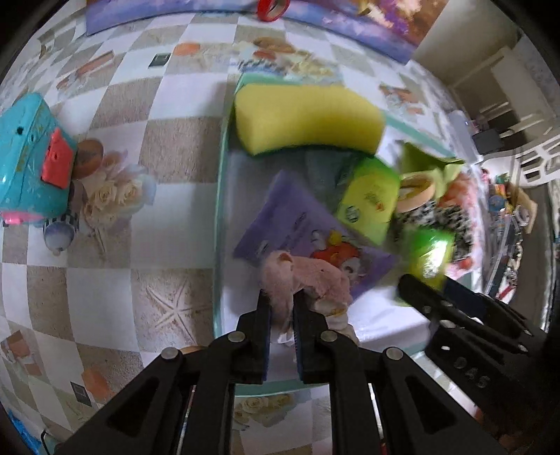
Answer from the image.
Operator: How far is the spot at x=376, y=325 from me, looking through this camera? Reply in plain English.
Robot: The spot at x=376, y=325 is at a depth of 0.170 m.
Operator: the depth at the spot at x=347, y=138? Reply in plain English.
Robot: From the look of it, the spot at x=347, y=138 is 0.119 m from the camera.
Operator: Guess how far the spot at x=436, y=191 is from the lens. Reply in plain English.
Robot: The spot at x=436, y=191 appears at a camera distance of 0.174 m.
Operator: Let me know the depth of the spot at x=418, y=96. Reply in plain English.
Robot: From where the picture was taken, the spot at x=418, y=96 is about 0.249 m away.
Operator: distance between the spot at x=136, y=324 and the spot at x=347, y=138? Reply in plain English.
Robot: The estimated distance from the spot at x=347, y=138 to the spot at x=136, y=324 is 0.191 m.
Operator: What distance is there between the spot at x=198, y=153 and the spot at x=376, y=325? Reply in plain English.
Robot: The real-world distance between the spot at x=198, y=153 and the spot at x=376, y=325 is approximately 0.209 m.
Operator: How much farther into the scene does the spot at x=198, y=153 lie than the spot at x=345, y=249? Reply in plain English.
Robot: The difference in camera distance, the spot at x=198, y=153 minus the spot at x=345, y=249, is 0.022 m.
